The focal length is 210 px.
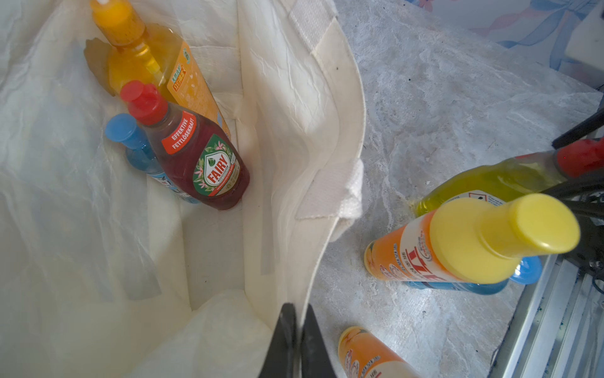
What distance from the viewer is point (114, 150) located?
23.0cm

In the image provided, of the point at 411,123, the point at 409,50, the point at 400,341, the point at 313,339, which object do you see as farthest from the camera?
the point at 409,50

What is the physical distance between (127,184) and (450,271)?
1.059ft

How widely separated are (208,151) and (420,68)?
440mm

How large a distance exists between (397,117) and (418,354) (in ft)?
1.16

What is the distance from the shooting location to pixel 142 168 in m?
0.25

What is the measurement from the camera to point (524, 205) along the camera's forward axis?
0.11 meters

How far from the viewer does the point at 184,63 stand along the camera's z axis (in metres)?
0.23

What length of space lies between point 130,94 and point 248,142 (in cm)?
18.2

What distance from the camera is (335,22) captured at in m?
0.13

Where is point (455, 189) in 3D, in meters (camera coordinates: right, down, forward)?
(0.200, -0.004, 0.267)

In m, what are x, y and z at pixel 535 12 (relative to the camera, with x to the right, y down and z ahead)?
(0.490, -0.347, 0.436)

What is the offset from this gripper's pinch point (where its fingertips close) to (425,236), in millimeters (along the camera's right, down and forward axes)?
(99, -19, 69)

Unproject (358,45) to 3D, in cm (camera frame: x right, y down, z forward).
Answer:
(12.9, -29.4, 44.9)

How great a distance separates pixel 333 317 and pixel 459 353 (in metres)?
0.17

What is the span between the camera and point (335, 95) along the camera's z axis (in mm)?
145

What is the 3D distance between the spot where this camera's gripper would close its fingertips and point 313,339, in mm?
25

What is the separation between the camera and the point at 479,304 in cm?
30.1

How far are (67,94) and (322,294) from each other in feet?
1.13

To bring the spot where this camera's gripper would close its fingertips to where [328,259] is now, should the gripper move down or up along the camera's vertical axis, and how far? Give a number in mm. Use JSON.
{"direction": "down", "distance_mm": 45}

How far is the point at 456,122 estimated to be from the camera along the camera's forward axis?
15.36 inches

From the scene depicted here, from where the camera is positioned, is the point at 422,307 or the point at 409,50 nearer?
the point at 422,307

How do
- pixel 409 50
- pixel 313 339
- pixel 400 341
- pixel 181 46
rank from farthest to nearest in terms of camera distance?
1. pixel 409 50
2. pixel 400 341
3. pixel 181 46
4. pixel 313 339

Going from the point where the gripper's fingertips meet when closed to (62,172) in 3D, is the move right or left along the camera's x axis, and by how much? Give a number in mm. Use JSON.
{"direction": "left", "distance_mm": 194}

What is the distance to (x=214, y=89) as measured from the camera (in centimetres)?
31.9

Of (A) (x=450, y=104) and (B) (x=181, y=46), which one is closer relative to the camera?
(B) (x=181, y=46)

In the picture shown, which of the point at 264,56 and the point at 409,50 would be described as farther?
the point at 409,50
